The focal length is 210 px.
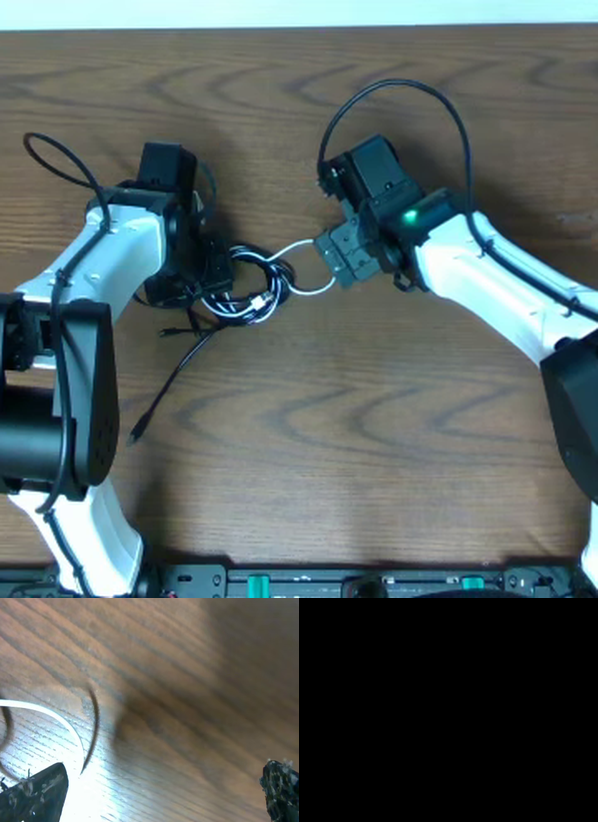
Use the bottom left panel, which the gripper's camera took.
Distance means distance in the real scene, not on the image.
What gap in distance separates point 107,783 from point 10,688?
88 millimetres

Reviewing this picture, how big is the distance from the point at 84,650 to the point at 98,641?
0.011 meters

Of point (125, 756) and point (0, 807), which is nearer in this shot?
point (0, 807)

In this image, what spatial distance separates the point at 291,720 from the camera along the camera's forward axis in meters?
0.145

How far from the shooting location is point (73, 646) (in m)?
0.140

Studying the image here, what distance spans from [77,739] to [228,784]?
4.29 inches

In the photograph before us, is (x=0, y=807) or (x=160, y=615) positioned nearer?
(x=0, y=807)

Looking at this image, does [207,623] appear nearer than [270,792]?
No

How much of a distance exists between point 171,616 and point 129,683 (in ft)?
0.178

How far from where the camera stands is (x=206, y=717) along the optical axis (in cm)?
14.3

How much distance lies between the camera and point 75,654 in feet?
0.460

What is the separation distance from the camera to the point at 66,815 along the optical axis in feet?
0.464

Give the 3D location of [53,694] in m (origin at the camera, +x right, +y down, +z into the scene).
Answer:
(-0.062, -0.010, 0.140)

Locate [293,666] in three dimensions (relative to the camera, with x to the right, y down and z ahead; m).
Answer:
(0.105, -0.031, 0.145)

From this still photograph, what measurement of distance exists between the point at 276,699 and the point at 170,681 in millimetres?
78

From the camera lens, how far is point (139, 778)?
0.143 m

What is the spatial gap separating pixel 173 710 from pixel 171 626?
5.8 cm

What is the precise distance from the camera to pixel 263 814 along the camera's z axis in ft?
0.267

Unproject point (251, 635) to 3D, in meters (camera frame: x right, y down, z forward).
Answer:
(0.072, -0.053, 0.144)

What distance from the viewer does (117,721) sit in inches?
5.58

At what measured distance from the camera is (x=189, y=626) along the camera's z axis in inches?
5.60
